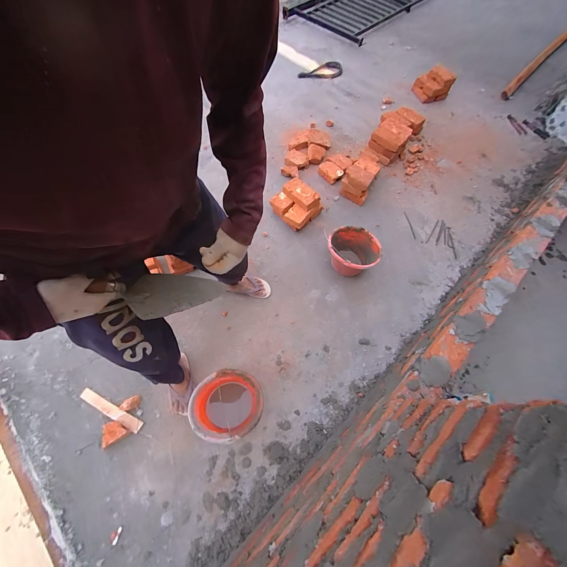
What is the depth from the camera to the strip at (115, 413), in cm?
99.1
